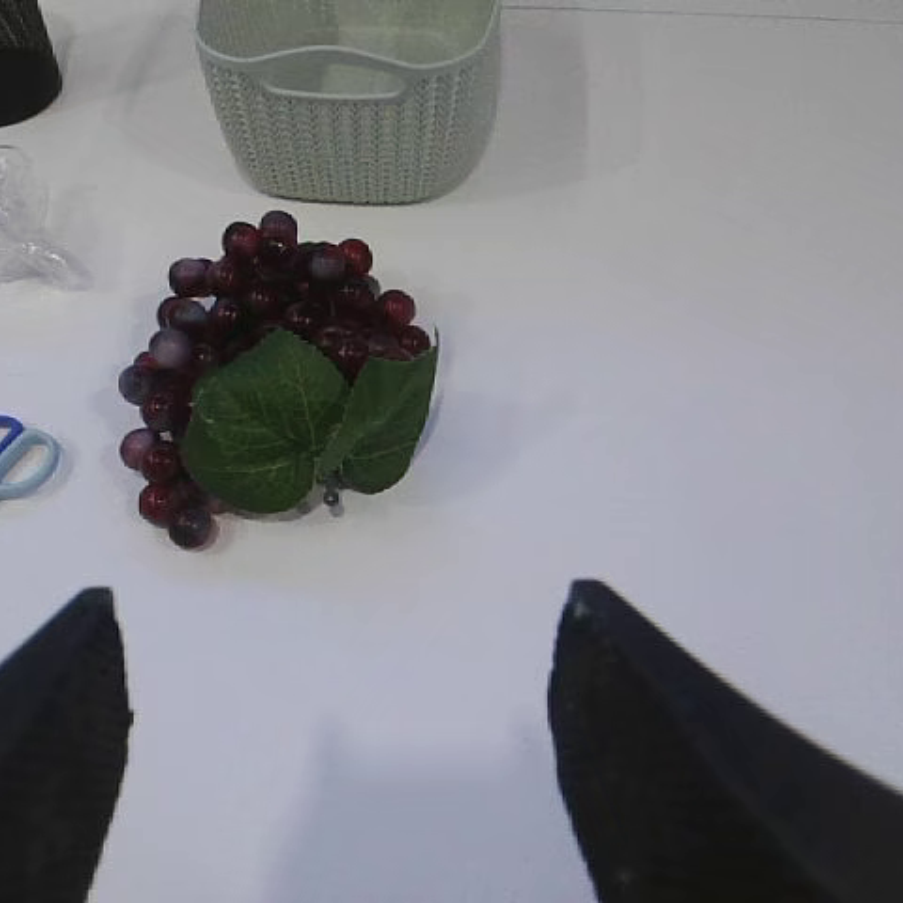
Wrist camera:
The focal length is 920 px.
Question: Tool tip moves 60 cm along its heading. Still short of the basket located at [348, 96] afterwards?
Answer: No

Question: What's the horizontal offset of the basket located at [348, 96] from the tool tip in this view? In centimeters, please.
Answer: Right 1.4 cm

